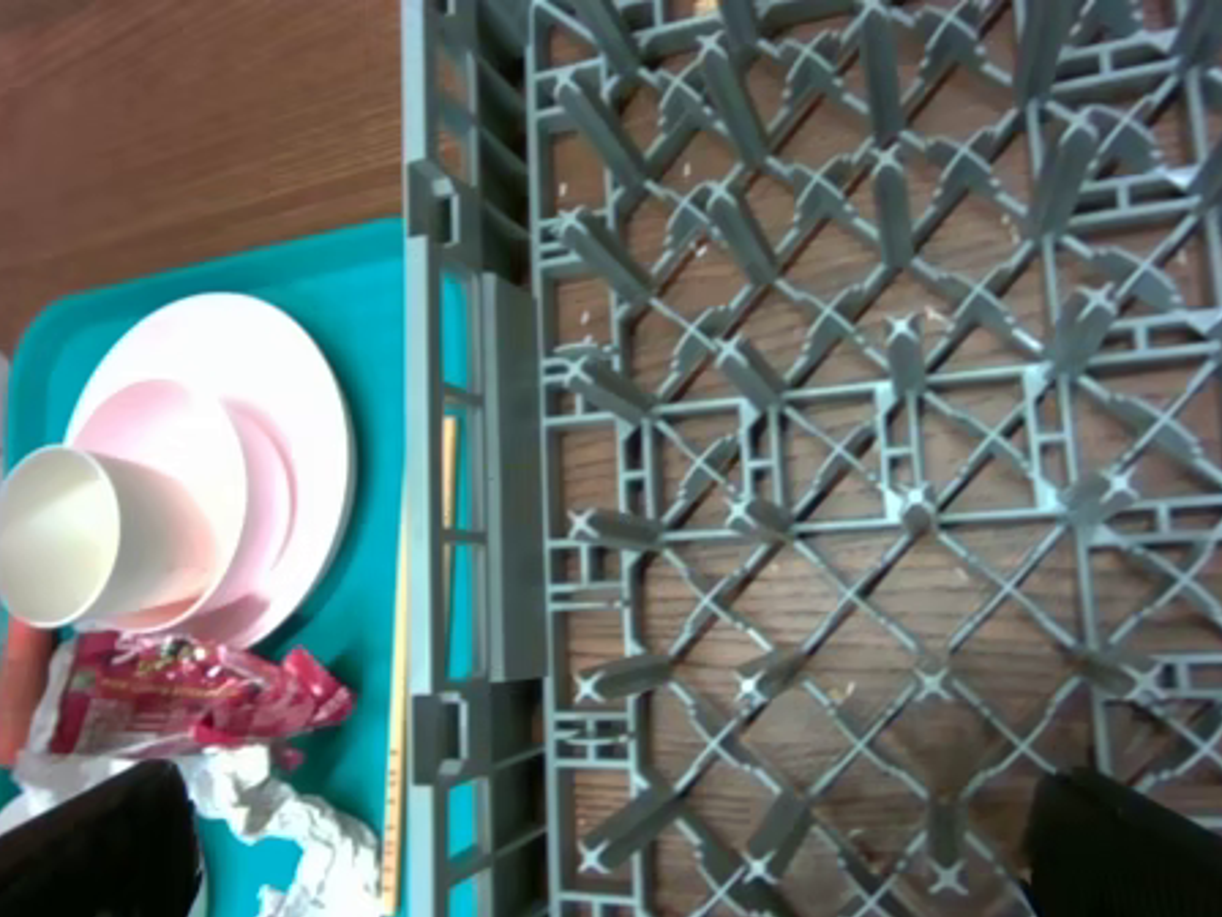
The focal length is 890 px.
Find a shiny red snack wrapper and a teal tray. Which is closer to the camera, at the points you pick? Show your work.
Shiny red snack wrapper: pixel (167, 697), depth ≈ 40.3 cm
Teal tray: pixel (331, 277), depth ≈ 45.0 cm
Comparison: 40.3 < 45.0
Answer: shiny red snack wrapper
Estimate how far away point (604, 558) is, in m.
0.375
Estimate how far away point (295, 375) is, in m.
0.437
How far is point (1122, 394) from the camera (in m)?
0.308
